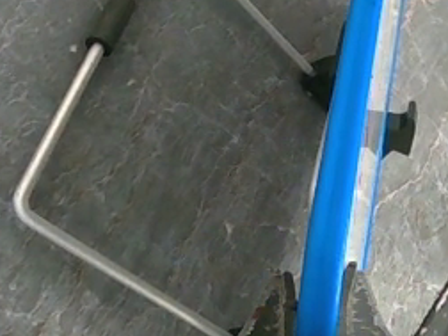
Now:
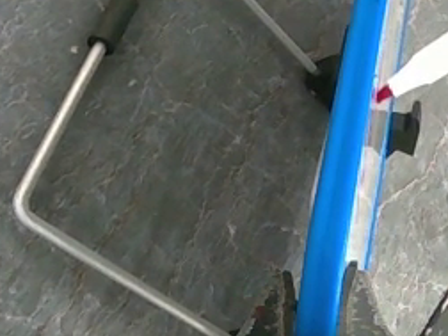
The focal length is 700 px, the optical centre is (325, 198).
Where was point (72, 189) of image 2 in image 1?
[71, 187]
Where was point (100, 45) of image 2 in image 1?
[98, 45]
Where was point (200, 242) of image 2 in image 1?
[197, 241]
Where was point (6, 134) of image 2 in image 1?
[6, 131]
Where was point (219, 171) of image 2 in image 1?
[217, 170]
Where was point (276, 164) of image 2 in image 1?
[273, 164]
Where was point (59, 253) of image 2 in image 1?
[59, 250]
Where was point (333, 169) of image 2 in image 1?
moved
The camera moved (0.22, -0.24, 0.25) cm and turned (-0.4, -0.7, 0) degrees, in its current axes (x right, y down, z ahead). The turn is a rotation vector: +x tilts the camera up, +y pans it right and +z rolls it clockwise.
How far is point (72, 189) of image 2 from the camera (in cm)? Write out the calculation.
Same point in image 1: (71, 187)
Lens distortion: small
Without the rotation = (71, 187) rotated by (0.4, 0.7, 0) degrees = (81, 182)
Disparity in x = 81 - 72 = 9 px, too small to triangulate
Estimated depth ≈ 24.6 cm
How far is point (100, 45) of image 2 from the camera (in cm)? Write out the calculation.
Same point in image 1: (98, 45)
Lens distortion: small
Without the rotation = (98, 45) rotated by (0.4, 0.7, 0) degrees = (107, 40)
Disparity in x = 107 - 100 = 7 px, too small to triangulate
Estimated depth ≈ 26.4 cm
